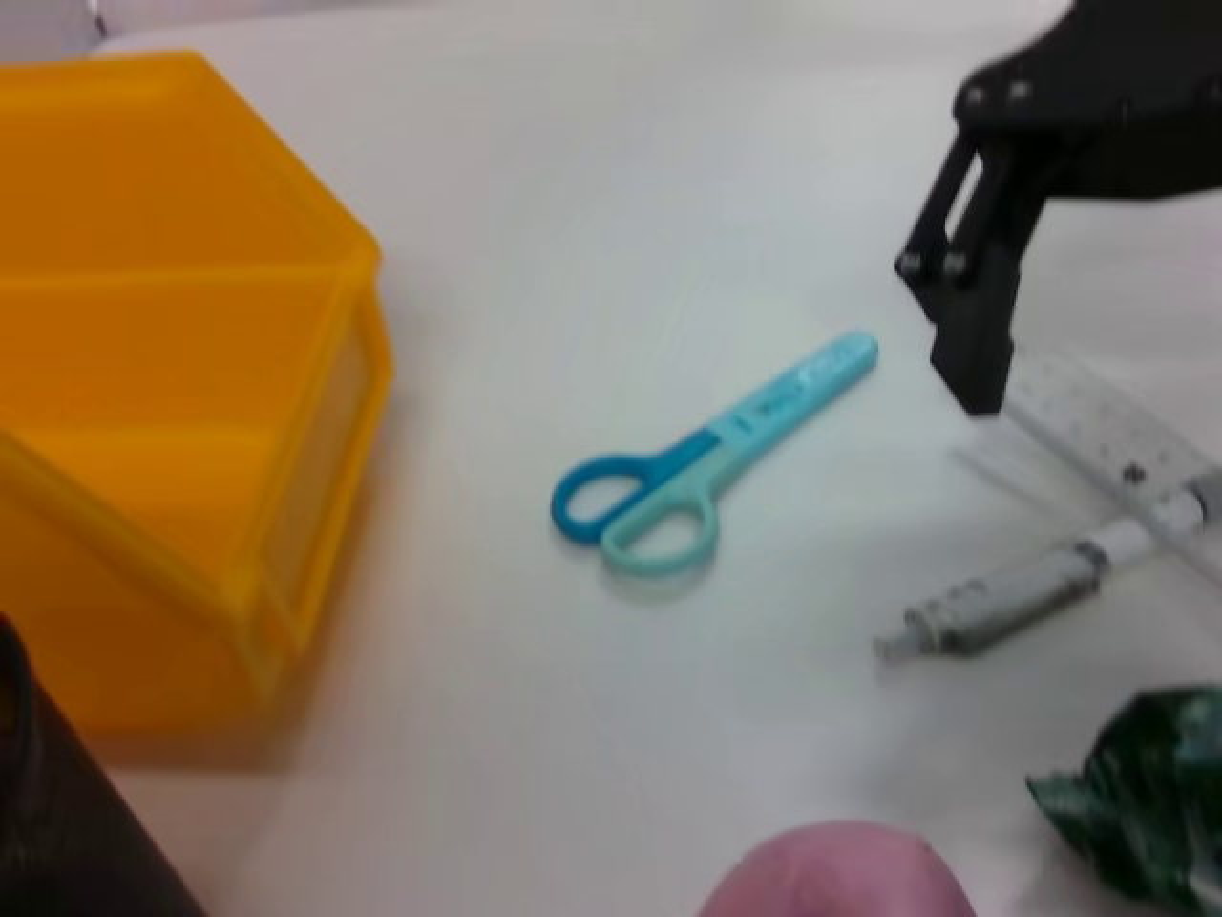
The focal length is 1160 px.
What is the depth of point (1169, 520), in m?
0.300
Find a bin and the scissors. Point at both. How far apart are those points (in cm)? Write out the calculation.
Bin: at (174, 383), depth ~ 36.3 cm
Scissors: at (716, 461), depth ~ 33.7 cm
Difference in the image plane ~ 16.8 cm
Depth difference = 36.3 - 33.7 = 2.6 cm
Distance = sqrt(difference in the image plane**2 + depth difference**2) = sqrt(16.8**2 + 2.6**2) = 17.0 cm
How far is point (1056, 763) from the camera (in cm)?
26.7
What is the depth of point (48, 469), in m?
0.223
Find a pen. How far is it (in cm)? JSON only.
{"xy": [1032, 595], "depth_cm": 29.1}
